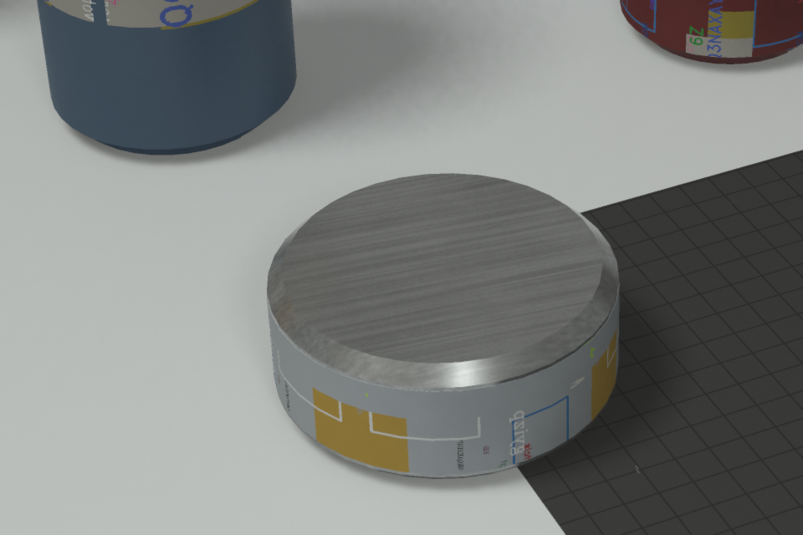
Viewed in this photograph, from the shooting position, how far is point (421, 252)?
60.2cm

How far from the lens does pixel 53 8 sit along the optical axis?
68.5cm

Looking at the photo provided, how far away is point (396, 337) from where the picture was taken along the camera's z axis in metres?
0.576

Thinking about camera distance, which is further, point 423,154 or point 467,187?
point 423,154

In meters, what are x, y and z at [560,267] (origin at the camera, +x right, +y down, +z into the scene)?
(0.038, 0.000, 0.595)

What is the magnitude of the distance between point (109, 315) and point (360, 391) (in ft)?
0.326

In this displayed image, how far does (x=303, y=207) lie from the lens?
68.2 centimetres

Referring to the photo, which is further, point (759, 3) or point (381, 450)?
point (759, 3)

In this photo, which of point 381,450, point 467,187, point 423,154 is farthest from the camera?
point 423,154

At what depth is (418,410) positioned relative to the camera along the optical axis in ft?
1.874

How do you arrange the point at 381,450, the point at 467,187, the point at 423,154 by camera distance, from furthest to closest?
1. the point at 423,154
2. the point at 467,187
3. the point at 381,450

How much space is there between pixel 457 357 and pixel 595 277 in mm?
44

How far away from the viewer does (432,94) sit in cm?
72.6

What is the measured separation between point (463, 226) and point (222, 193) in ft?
0.334

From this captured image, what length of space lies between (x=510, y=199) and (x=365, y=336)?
64 mm

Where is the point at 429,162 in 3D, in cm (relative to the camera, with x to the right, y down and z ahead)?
(0.8, -2.9, 69.7)

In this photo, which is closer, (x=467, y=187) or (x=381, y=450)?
(x=381, y=450)

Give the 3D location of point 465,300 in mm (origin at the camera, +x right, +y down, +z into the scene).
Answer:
(15, 8, 586)

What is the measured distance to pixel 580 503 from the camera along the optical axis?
1.902 ft

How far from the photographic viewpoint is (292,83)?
0.717 m

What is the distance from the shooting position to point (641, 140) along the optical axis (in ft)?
2.303

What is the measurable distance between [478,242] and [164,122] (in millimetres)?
126

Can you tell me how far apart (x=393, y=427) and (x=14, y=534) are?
0.092 meters
